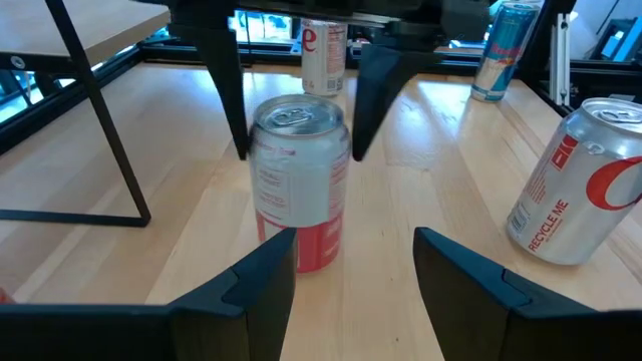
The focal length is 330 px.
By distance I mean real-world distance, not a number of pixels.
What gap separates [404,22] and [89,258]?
0.281 metres

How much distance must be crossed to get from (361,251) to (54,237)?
257 mm

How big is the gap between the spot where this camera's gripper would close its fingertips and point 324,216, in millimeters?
97

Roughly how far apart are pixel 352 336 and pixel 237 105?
162 millimetres

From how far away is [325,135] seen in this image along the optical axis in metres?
0.177

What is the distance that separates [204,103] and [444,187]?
348 mm

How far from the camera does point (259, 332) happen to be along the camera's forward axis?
66 millimetres

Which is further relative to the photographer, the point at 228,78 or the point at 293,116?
the point at 293,116

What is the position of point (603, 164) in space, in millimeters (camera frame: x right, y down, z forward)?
(178, -12, 205)

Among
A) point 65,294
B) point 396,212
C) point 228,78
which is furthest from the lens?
point 396,212

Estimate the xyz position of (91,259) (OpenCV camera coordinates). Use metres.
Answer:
(-0.182, 0.059, 0.252)

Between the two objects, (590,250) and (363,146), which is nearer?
(363,146)

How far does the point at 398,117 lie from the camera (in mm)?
458

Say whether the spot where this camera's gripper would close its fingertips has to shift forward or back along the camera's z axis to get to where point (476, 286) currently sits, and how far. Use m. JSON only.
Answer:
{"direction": "back", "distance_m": 0.041}

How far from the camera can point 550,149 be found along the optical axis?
23.7cm

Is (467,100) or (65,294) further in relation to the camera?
(467,100)

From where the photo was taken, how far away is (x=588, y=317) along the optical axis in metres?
0.043

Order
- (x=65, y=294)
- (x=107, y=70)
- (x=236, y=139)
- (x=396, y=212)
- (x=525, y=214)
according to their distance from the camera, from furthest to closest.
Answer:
(x=107, y=70), (x=396, y=212), (x=525, y=214), (x=65, y=294), (x=236, y=139)

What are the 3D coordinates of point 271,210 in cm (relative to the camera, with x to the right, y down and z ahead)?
(-3.2, 1.6, 20.0)

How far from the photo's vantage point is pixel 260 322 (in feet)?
0.217

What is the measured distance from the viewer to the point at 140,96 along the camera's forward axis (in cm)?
47.9

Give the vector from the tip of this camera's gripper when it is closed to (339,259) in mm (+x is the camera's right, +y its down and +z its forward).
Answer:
(2, 42, 153)

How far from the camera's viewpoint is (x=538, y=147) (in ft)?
1.352

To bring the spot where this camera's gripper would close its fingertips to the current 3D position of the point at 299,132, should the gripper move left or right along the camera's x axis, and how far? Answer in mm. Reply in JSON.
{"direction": "left", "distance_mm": 23}

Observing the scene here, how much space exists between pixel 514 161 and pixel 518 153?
2.3 centimetres

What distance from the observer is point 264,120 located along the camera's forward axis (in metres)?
0.183

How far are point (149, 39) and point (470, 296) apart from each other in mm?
718
